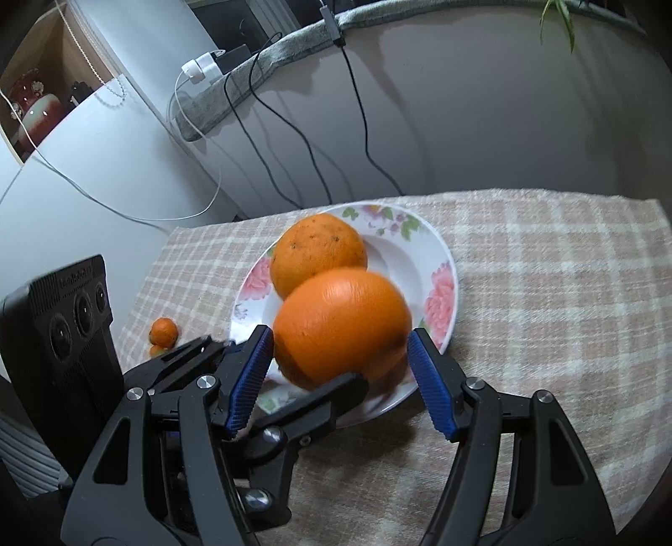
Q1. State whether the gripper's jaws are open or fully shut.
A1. Open, around an orange fruit

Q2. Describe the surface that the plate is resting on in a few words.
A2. A beige and white checked cloth

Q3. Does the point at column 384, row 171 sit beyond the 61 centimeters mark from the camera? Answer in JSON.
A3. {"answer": false}

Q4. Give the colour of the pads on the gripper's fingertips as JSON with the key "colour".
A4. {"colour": "blue"}

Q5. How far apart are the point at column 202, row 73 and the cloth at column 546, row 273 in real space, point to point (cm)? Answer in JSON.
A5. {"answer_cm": 57.7}

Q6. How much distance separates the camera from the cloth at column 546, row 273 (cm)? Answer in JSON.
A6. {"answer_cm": 14.6}

